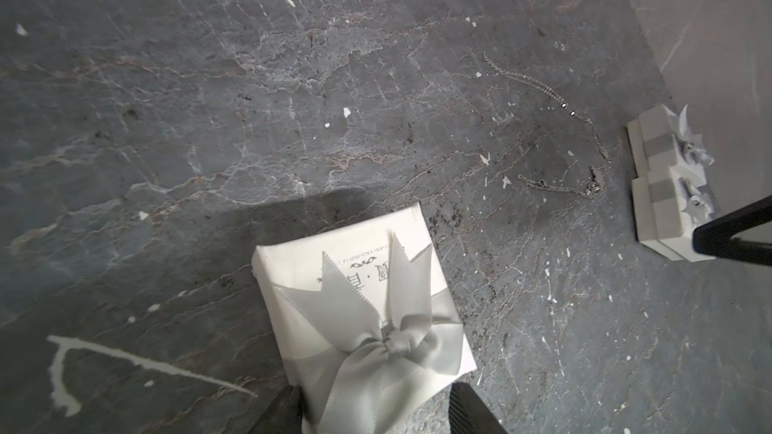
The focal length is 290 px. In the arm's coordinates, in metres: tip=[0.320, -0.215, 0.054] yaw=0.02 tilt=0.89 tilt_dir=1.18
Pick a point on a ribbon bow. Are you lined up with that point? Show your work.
Ribbon bow: pixel (420, 340)
Going straight down, the gripper lands at: (376, 403)
Offset right in the picture ≈ 0.017 m
Offset up in the picture ≈ 0.019 m
Picture right, in the arm's axes = (cos(yaw), sin(yaw)) = (cos(0.02), sin(0.02)) = (1.000, 0.020)
Picture up, in the arm's axes = (-sin(yaw), cos(yaw)) = (-0.020, 1.000)
Move = offset right × picture right + offset up × picture up = 0.017 × (1.000, 0.020) + 0.019 × (-0.020, 1.000) = (0.017, 0.019) m
New position = tip + move = (0.320, -0.215) + (0.017, 0.019) = (0.337, -0.196) m
Distance to move = √(0.017² + 0.019²) = 0.025 m
Lined up (within 0.02 m)? 0.025 ≥ 0.02, so no
